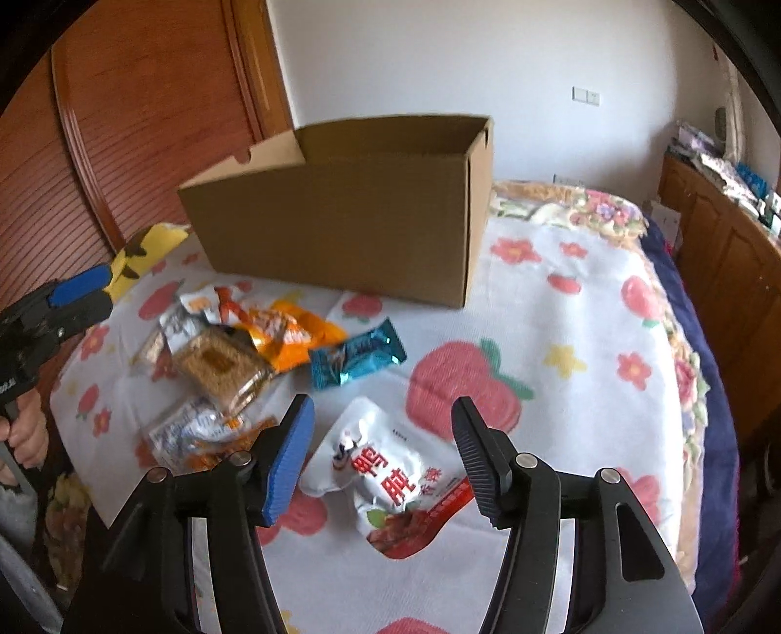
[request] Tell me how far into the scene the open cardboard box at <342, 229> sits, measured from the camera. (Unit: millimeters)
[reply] 217 mm
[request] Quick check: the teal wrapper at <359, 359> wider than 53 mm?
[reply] no
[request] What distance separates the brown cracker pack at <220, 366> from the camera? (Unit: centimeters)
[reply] 19.6 cm
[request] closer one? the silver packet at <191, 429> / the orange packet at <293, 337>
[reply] the silver packet
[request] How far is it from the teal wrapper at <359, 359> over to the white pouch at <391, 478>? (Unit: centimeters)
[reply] 8.2 cm
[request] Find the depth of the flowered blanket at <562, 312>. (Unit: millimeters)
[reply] 217 mm
